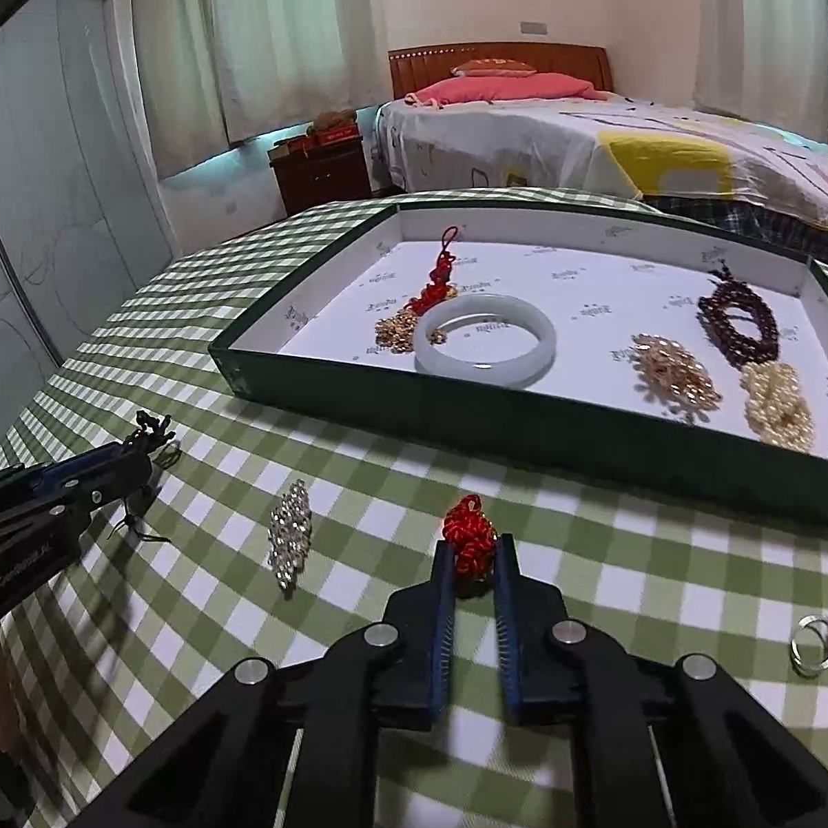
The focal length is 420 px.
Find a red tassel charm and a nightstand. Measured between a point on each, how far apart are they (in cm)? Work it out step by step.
Red tassel charm: pixel (468, 528), depth ≈ 12.8 cm
Nightstand: pixel (326, 173), depth ≈ 165.1 cm
Offset in the image plane ≈ 153.6 cm
Depth offset = 165.1 − 12.8 = 152.3 cm
Total distance = √(offset in the image plane² + depth offset²) = √(153.6² + 152.3²) = 216.3 cm
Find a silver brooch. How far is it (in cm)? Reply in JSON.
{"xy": [291, 519], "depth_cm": 14.4}
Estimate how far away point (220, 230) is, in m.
1.93
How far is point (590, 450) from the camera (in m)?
0.14
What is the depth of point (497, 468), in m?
0.16
